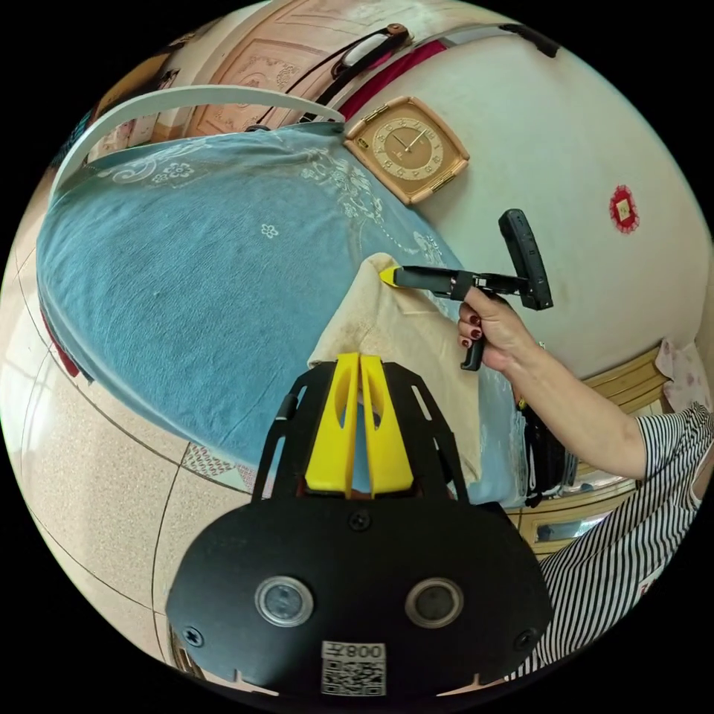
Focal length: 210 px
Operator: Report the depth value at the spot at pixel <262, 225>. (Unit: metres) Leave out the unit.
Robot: 0.231
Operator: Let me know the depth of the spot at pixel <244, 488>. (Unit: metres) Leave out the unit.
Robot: 0.634
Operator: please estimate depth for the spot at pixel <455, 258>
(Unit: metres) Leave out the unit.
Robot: 0.975
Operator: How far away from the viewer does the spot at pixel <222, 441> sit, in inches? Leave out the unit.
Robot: 6.3
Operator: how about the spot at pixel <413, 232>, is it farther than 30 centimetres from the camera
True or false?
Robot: True.
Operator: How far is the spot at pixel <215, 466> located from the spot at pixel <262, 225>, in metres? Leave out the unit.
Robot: 0.780
